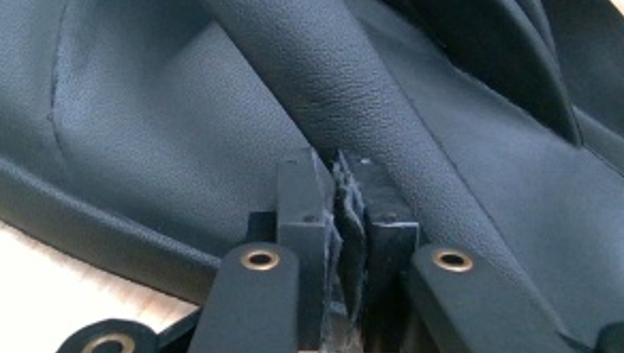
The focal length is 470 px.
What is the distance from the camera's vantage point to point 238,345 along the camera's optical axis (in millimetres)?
56

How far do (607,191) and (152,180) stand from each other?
0.610ft

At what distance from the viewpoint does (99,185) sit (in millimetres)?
110

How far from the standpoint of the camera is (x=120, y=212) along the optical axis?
0.116 metres

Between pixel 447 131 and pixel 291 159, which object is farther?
pixel 447 131

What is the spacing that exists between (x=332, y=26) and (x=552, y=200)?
0.133 metres

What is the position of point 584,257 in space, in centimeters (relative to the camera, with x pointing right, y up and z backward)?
(10.3, -3.1, -18.2)

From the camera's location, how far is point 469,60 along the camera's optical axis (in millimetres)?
191

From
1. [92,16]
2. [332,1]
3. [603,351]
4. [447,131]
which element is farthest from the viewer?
[447,131]

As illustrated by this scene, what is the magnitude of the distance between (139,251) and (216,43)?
6.8 centimetres

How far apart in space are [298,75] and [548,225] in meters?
0.130

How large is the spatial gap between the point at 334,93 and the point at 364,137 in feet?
0.038

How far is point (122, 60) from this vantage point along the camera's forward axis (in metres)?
0.119

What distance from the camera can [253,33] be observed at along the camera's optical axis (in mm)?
95

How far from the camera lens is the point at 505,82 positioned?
192 millimetres

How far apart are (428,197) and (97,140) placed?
2.95 inches

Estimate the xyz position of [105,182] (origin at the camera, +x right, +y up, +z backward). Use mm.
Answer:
(-51, -2, -111)

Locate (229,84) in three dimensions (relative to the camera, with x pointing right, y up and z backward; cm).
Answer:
(-2.5, 2.7, -13.6)

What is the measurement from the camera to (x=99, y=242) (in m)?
0.111

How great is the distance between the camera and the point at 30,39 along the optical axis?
0.342 ft

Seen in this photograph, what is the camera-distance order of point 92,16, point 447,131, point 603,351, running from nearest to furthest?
point 603,351 < point 92,16 < point 447,131

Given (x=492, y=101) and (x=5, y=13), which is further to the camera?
(x=492, y=101)

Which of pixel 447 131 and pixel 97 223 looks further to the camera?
pixel 447 131
